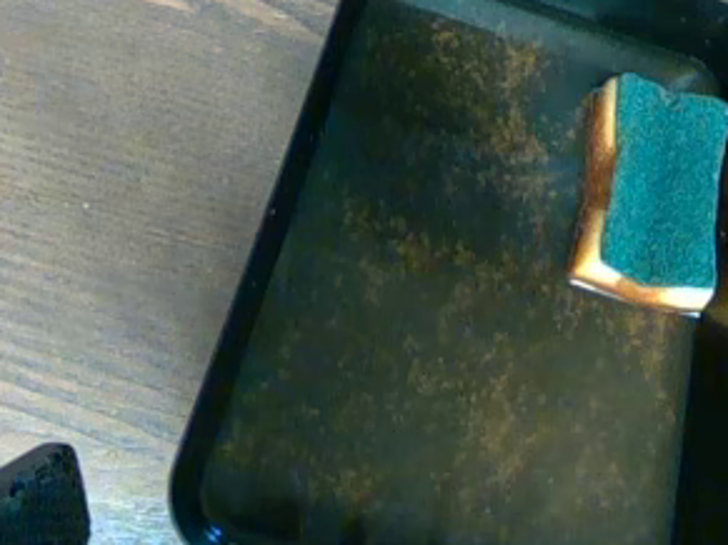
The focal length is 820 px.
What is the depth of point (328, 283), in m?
0.31
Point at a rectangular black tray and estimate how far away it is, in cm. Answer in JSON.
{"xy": [461, 456], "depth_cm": 29.9}
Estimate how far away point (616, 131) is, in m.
0.33
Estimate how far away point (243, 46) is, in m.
0.35
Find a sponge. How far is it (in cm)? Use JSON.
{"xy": [656, 128], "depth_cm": 33.6}
